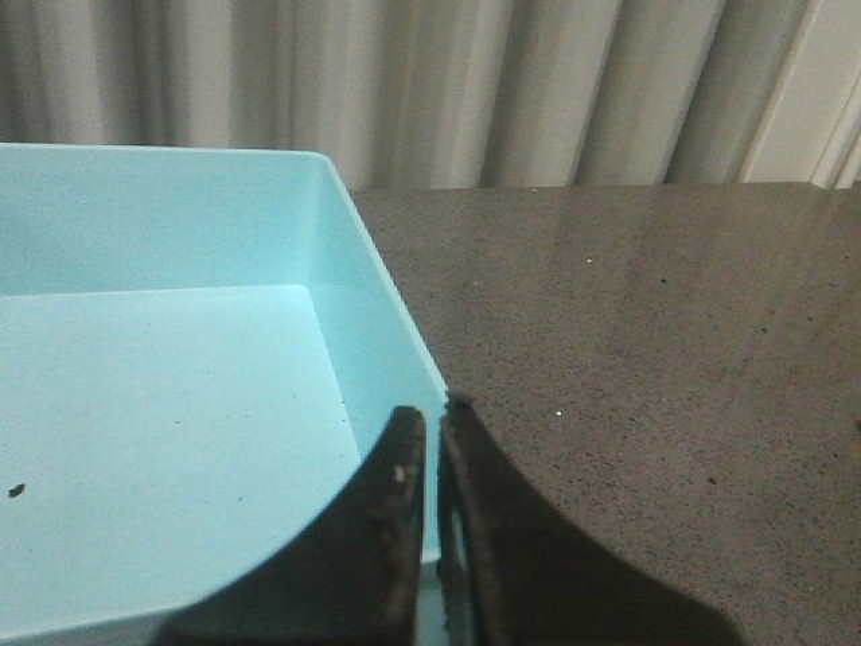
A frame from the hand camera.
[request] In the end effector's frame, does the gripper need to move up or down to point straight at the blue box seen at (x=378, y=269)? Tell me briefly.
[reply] Shift down.
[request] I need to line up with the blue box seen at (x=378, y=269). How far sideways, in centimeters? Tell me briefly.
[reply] 2.2 centimeters left or so.
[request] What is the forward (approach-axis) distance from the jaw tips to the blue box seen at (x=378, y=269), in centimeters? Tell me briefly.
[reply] About 19.9 centimeters along the axis.
